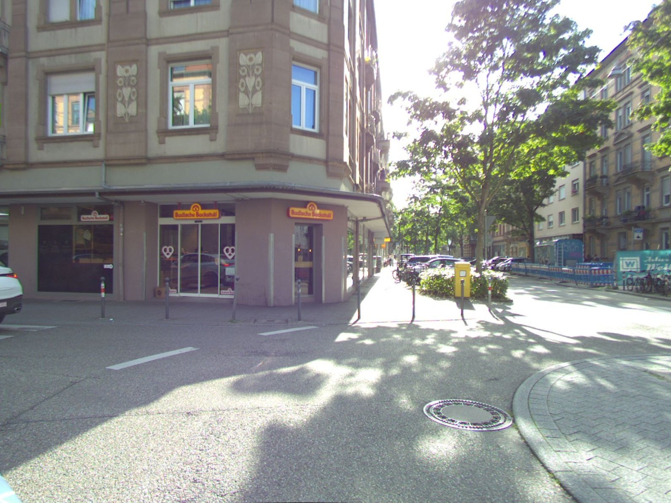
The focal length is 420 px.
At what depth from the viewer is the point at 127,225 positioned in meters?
12.1

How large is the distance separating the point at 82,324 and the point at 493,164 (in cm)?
1487

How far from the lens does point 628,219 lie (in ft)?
109

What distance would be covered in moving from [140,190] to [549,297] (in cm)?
1551

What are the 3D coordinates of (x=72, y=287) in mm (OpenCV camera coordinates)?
(-8212, 1092, 12468)

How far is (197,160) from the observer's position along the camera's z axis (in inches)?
470

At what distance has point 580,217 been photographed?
44594mm

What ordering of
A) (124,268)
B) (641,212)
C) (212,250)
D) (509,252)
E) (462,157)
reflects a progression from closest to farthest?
(124,268) → (462,157) → (212,250) → (641,212) → (509,252)

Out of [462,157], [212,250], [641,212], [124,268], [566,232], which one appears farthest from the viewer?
[566,232]

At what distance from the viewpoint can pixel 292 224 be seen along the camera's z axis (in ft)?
39.0

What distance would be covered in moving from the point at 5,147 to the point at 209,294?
8.16 meters

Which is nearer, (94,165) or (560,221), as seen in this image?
(94,165)

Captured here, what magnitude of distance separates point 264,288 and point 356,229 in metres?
6.38

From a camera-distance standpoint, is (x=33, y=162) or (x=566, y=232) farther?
(x=566, y=232)

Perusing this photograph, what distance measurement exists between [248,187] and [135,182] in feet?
14.2

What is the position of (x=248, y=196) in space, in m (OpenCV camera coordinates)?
(-2.38, -1.45, 11.21)

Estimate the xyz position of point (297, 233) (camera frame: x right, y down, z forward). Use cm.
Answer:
(-111, -51, 1177)

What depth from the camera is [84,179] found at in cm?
1249

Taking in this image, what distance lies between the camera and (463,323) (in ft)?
32.5

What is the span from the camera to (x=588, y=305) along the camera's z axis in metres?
14.7

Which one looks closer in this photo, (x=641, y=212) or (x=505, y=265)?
(x=641, y=212)

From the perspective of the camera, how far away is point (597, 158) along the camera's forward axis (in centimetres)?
4072

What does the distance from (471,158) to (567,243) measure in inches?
1048
